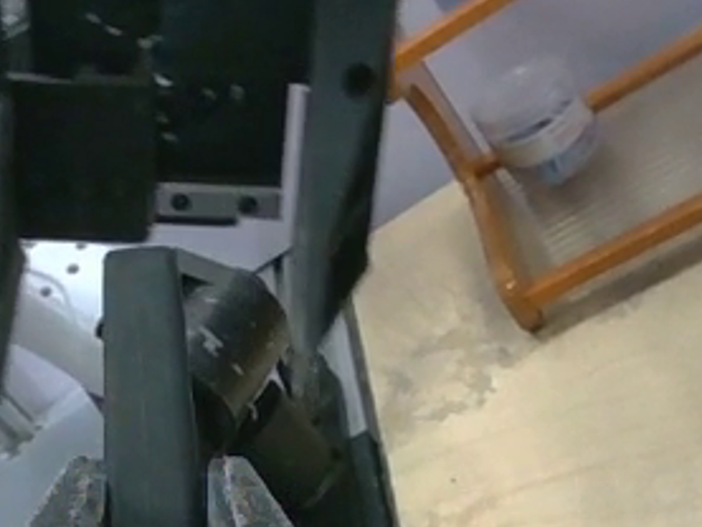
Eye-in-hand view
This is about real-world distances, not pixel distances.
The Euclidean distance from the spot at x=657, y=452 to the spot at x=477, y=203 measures 21 cm.
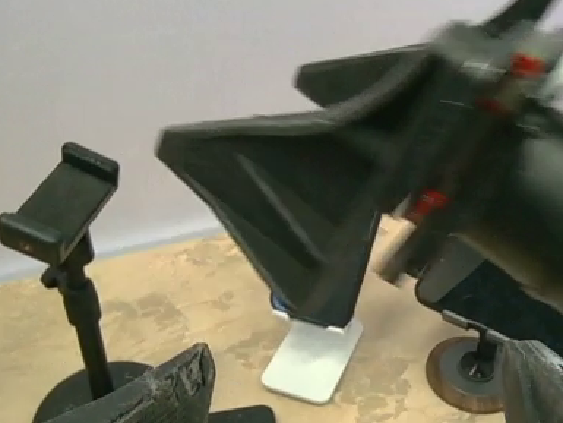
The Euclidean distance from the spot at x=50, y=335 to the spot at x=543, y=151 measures 55 cm.
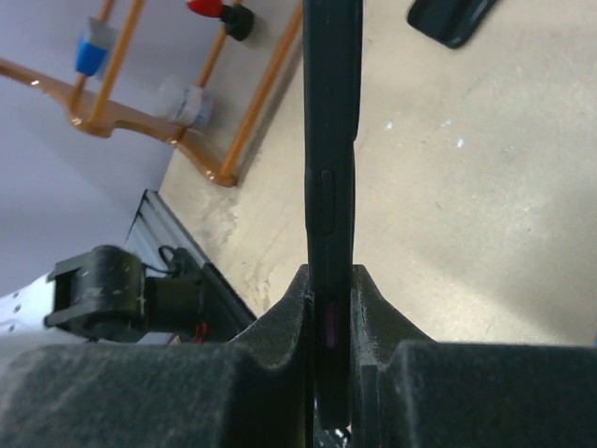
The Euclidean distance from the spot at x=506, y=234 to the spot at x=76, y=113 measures 42 cm.
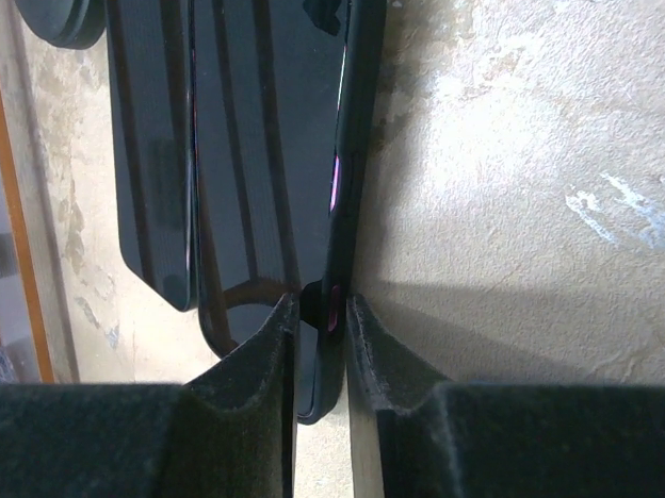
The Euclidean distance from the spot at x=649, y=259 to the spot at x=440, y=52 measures 7 cm.
